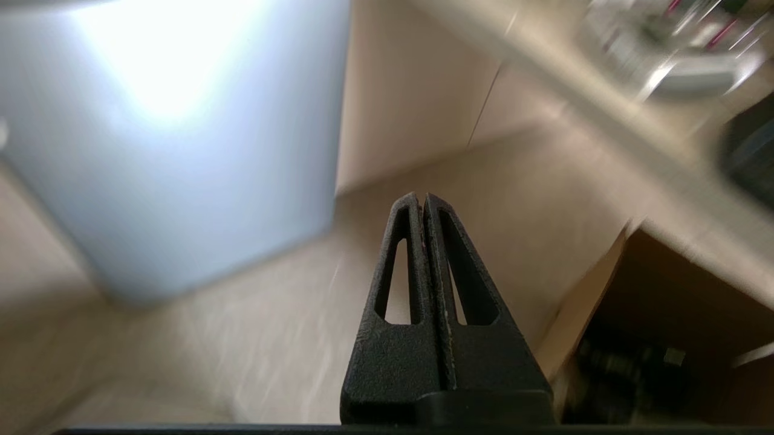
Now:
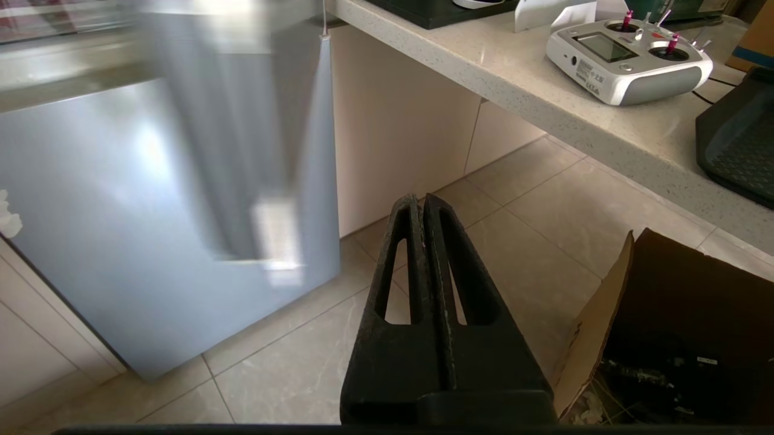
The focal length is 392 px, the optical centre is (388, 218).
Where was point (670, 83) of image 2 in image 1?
[703, 82]
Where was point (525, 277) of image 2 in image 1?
[513, 257]
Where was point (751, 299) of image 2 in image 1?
[727, 307]
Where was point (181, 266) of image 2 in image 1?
[171, 202]
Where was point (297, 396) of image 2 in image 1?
[275, 342]
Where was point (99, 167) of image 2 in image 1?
[93, 87]
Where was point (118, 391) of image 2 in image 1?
[99, 316]
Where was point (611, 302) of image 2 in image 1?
[594, 294]
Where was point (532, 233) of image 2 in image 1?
[527, 215]
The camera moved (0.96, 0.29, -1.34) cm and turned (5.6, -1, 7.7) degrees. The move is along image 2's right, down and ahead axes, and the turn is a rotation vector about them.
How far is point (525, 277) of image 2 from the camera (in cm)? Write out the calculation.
Match in image 1: (513, 257)
Lens distortion: small
With the camera's turn undone = (513, 257) rotated by (-5.6, 1, -7.7) degrees = (529, 278)
Shift in x = 529 − 525 = 4 px, too small to triangulate
Depth by eye ≈ 142.8 cm
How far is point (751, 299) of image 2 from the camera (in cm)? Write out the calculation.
Match in image 1: (727, 307)
Lens distortion: small
With the camera's turn undone = (727, 307) rotated by (-5.6, 1, -7.7) degrees = (759, 301)
Shift in x = 759 − 751 = 8 px, too small to triangulate
Depth by eye ≈ 99.4 cm
